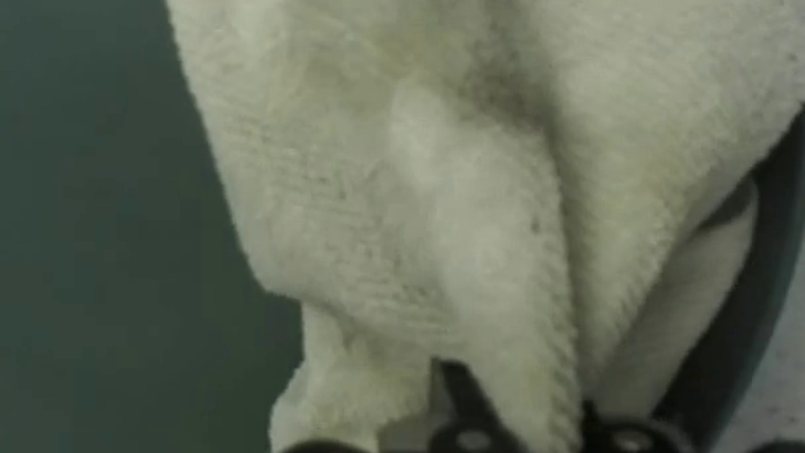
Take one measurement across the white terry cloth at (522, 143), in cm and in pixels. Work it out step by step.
Actual span ≈ 9.1 cm
Edges: (211, 143), (772, 143)
Apparent span = 772 - 211 = 561 px
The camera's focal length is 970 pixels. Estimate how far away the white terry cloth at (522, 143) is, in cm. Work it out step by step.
Depth = focal length · actual span / apparent span = 970 · 9.1 / 561 = 15.7 cm
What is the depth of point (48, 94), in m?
0.203
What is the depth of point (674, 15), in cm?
15.5
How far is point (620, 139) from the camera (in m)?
0.152
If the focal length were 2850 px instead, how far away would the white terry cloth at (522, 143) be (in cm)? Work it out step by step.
Depth = focal length · actual span / apparent span = 2850 · 9.1 / 561 = 46.2 cm
